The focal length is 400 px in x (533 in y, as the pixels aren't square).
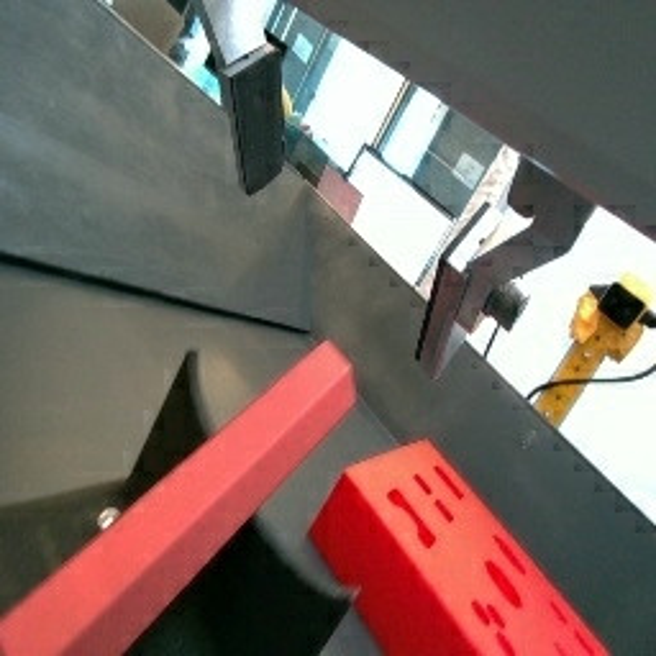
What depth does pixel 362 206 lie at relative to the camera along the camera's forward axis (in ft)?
8.210

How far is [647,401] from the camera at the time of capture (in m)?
2.056

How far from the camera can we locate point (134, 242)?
0.374 metres

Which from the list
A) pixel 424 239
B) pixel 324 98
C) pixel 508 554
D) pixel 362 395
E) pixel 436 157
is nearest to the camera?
pixel 508 554

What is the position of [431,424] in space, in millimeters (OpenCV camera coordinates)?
(156, 102, 562)

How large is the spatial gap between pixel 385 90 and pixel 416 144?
0.512m

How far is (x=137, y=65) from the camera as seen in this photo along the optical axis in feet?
1.327

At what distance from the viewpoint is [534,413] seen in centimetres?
52.3

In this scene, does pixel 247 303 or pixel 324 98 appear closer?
pixel 247 303

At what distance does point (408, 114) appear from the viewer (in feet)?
12.653

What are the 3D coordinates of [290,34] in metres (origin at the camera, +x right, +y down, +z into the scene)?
(-0.333, -2.451, 4.423)

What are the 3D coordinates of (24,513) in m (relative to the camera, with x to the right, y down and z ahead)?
(-0.127, 0.060, 0.170)

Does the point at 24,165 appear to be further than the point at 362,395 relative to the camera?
No

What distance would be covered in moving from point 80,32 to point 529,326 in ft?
8.206

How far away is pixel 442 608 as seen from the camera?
0.250 metres

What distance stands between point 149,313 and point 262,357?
0.140 metres

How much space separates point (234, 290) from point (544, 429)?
41.9 centimetres

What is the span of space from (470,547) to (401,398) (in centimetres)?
25.3

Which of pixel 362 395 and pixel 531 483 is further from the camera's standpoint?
pixel 362 395

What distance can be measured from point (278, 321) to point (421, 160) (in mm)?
3534

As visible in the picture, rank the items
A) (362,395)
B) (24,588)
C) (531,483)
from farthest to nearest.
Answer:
(362,395) > (531,483) > (24,588)

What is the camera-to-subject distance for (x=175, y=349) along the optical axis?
357mm

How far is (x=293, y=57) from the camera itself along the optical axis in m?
4.345
